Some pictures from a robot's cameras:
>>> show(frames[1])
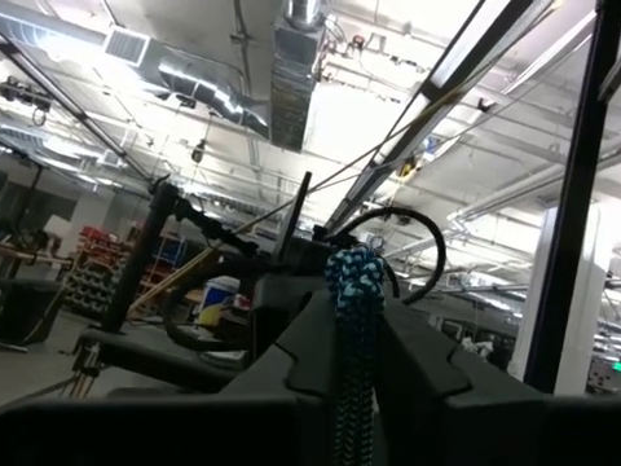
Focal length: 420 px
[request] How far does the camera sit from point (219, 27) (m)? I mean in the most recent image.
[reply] The depth is 3.01 m.
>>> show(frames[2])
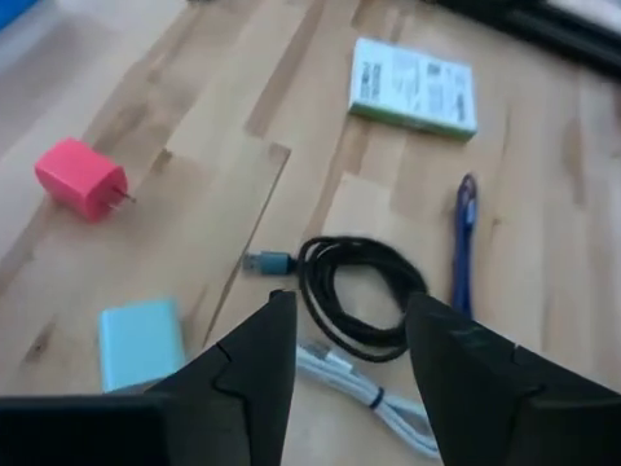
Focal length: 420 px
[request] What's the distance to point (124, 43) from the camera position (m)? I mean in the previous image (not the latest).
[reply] 3.28 m.
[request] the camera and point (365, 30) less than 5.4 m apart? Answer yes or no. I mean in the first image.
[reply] Yes.
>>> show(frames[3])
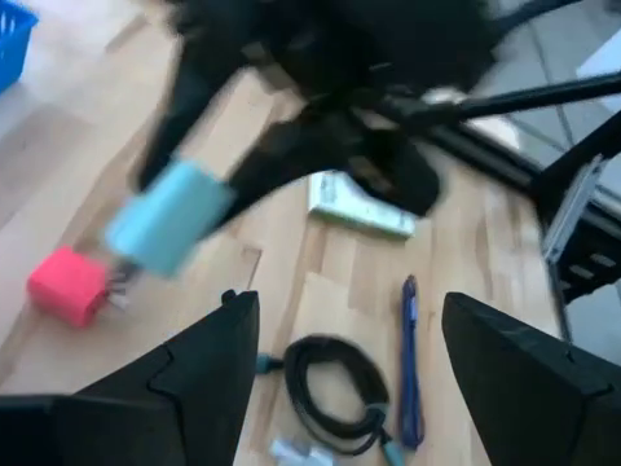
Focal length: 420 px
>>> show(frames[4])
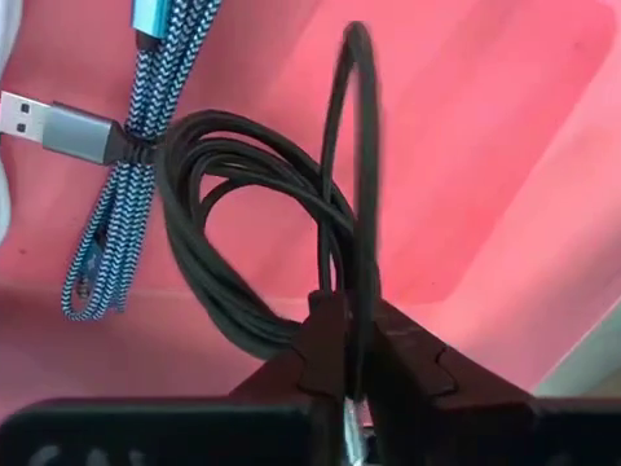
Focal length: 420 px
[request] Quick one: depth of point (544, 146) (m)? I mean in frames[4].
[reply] I'd estimate 0.19 m.
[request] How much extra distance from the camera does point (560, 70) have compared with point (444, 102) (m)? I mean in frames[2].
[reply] Around 0.09 m, I think.
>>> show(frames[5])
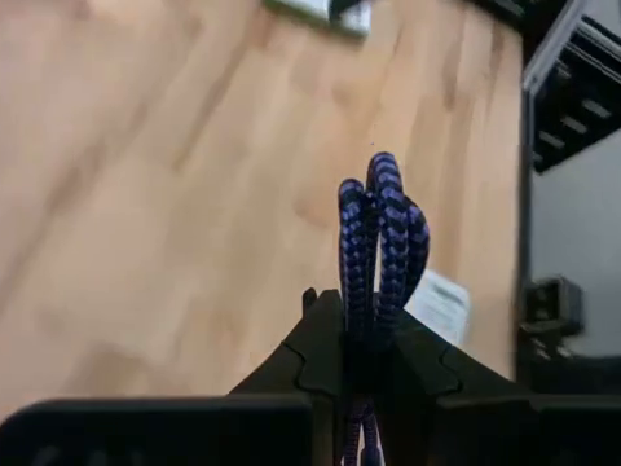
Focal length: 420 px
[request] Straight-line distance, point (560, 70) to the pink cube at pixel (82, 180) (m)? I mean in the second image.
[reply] 0.50 m
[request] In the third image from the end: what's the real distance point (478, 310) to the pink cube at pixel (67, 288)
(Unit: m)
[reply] Close to 0.24 m.
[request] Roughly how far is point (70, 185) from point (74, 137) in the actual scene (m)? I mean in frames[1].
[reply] My estimate is 0.55 m.
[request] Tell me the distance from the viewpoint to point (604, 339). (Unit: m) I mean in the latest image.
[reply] 1.62 m.
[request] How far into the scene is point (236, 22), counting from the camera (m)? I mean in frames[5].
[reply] 0.39 m or so.
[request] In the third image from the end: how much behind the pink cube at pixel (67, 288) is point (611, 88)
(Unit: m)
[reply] Around 0.23 m deeper.
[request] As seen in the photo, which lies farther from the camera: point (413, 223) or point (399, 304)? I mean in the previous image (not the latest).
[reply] That would be point (399, 304).
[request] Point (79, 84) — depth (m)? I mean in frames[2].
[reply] Its depth is about 0.32 m.
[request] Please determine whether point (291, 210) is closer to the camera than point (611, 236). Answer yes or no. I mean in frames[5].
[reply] Yes.
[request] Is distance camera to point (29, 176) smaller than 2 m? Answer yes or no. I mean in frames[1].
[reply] No.
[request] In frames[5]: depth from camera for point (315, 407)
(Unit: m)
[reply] Roughly 0.03 m.
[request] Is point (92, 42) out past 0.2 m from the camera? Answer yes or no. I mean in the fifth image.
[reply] Yes.
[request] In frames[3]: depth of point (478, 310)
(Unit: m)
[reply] The depth is 0.09 m.
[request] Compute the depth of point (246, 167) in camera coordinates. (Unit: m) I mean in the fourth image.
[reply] About 0.14 m.
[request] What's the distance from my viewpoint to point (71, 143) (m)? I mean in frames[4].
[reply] Looks like 0.13 m.
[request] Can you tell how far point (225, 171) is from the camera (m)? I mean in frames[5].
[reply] 0.33 m or so.
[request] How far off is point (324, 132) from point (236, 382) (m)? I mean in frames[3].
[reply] My estimate is 0.11 m.
